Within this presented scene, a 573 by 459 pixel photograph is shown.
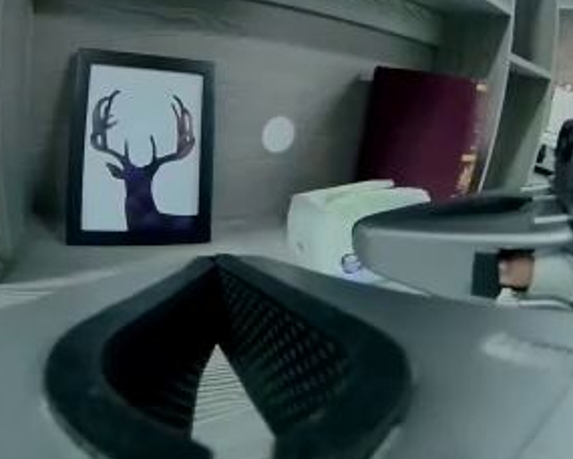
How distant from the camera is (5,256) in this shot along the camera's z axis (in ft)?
0.666

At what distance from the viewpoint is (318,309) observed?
0.087m

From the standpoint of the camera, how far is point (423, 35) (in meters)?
0.420

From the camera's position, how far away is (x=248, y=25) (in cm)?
29.2

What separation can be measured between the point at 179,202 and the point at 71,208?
0.370 ft

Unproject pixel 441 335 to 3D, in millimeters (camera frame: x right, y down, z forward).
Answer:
(35, 25, 73)

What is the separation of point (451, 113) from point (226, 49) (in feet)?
0.881

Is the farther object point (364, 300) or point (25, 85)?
point (25, 85)

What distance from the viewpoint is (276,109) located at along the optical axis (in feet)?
1.212

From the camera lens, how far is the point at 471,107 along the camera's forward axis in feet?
0.995

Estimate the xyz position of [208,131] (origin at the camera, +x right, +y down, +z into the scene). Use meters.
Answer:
(-0.082, -0.102, 0.307)

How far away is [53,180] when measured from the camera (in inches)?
10.96

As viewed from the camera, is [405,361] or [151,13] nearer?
[405,361]

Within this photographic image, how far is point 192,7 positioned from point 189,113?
0.121 m

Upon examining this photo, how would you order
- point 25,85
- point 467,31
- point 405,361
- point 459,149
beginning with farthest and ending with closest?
point 467,31 → point 459,149 → point 25,85 → point 405,361

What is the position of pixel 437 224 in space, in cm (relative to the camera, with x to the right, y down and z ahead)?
(6.9, 0.1, 14.4)

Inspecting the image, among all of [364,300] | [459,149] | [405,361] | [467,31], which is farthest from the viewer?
[467,31]

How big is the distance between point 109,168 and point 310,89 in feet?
0.895

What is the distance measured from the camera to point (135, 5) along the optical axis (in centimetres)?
22.2

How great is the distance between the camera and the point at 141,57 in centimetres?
24.6

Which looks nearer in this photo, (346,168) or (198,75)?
(198,75)

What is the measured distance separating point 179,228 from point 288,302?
25.7cm

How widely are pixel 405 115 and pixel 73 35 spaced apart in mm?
407
